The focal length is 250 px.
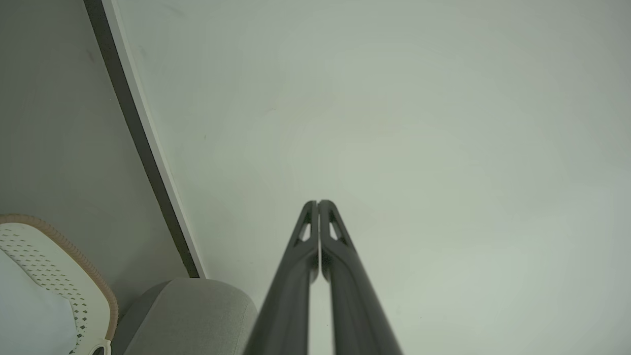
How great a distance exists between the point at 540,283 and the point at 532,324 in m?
0.31

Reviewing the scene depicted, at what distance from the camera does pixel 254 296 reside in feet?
3.25

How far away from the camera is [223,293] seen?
0.63m

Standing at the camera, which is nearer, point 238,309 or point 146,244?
point 238,309

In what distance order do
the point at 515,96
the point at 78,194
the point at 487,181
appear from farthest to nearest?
the point at 487,181
the point at 515,96
the point at 78,194

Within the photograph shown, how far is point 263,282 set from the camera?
94.5 cm

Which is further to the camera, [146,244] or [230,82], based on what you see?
[146,244]

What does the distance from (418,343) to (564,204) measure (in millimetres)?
873

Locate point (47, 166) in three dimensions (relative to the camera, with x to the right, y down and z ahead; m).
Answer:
(-0.501, -0.022, 0.437)

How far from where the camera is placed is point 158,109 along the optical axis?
0.61 m

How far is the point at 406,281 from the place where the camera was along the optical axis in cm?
92.1

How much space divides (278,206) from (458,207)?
547 millimetres

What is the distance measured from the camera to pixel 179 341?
1.680ft

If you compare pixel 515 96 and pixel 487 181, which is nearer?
pixel 515 96

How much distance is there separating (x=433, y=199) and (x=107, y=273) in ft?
2.90

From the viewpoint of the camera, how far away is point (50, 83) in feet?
1.44

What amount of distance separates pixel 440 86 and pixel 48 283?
0.85 m

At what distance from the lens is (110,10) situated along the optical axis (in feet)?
1.64

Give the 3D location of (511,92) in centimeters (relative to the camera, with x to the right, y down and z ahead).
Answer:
(46.0, -19.9, 57.8)

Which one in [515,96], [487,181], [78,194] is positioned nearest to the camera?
[78,194]

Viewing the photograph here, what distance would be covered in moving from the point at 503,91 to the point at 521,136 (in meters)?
0.14

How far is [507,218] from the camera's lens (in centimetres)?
76.0

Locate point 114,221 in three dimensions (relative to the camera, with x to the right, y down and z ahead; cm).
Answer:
(-50.0, 10.9, 59.5)
